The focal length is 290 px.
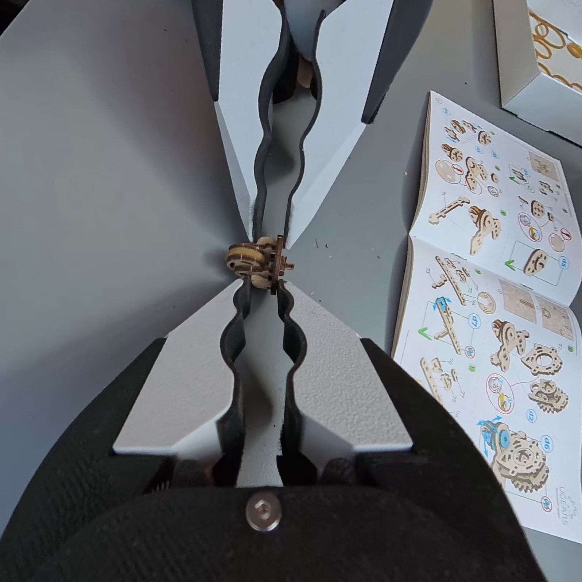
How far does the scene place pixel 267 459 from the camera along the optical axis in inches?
5.34

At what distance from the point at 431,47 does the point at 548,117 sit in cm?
12.7

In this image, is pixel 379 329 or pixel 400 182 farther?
pixel 400 182

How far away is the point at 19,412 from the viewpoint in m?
0.109

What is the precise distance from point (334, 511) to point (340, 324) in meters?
0.061

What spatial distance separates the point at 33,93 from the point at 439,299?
0.262 m

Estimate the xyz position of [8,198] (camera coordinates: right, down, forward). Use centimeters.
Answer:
(-13.7, -4.4, 13.4)

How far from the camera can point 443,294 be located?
195 mm

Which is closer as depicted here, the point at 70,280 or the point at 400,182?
the point at 70,280

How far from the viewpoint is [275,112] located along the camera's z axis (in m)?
0.208

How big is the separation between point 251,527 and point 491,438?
0.618ft

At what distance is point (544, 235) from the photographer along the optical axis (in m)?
0.239

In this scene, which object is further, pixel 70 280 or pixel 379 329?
pixel 379 329

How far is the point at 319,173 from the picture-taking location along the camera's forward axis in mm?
137

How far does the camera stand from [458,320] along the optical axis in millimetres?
193

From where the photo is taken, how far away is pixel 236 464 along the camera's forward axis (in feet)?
0.425

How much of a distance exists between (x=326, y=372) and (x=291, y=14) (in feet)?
0.529

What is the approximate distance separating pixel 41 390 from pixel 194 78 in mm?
201

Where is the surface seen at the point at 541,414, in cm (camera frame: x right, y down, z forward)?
(15.8, 7.9, 19.5)

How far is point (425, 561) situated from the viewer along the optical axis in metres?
0.044

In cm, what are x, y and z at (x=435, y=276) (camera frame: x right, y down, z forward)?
(9.2, -0.8, 19.7)

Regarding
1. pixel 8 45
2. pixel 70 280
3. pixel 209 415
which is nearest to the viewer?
pixel 209 415

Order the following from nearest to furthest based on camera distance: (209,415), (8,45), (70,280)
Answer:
(209,415) → (70,280) → (8,45)
